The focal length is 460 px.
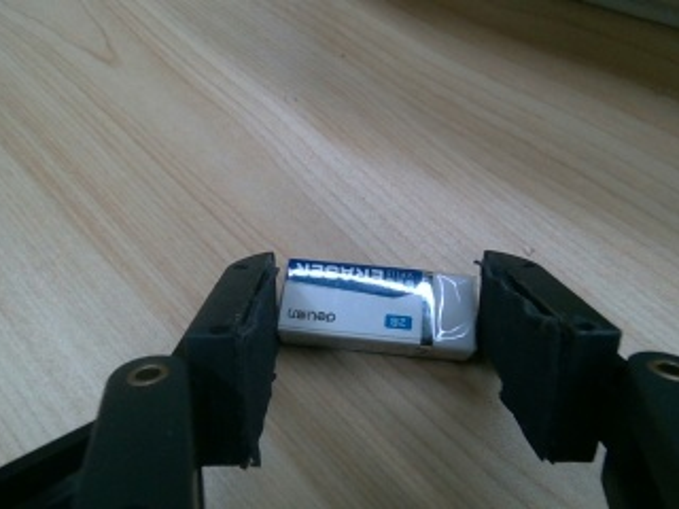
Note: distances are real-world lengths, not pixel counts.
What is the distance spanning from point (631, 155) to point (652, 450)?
0.103 m

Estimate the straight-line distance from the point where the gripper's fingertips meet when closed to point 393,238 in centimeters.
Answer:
1.5

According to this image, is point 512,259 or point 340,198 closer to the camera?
point 512,259

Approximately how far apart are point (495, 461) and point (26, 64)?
6.96 inches

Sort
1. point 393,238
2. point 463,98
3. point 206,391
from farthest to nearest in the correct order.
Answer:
point 463,98 → point 393,238 → point 206,391

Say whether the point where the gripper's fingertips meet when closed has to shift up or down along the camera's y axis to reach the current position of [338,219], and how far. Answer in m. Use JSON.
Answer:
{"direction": "up", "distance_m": 0.018}

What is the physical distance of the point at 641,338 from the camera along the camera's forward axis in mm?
108

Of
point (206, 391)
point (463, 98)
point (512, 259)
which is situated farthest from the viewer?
point (463, 98)

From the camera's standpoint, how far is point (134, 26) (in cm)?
15.4

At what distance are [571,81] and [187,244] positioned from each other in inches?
4.94

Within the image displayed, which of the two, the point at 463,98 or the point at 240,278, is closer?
the point at 240,278

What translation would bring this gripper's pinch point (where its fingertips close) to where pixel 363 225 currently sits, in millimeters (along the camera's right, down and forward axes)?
(-2, -16, 9)

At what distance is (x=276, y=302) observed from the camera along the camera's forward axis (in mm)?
95

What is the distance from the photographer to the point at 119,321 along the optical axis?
0.360ft

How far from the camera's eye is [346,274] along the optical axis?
0.105 m

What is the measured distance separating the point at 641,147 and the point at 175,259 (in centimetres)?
13.4

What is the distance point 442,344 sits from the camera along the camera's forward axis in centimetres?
9.9

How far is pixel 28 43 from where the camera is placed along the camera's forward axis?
0.494 feet

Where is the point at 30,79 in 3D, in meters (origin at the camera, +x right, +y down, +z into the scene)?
(-0.097, -0.055, 0.143)

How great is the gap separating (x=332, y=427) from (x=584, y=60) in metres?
0.137

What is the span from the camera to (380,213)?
0.123 m

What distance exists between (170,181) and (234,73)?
1.69 inches

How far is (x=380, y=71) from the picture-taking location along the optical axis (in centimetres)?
14.5

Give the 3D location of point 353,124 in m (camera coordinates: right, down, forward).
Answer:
(0.004, -0.038, 0.136)

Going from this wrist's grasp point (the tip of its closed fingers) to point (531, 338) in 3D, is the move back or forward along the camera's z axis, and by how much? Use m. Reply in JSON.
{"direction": "back", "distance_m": 0.038}

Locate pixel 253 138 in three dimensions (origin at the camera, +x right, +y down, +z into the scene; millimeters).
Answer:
(-25, -34, 133)

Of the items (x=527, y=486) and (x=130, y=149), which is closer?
(x=527, y=486)
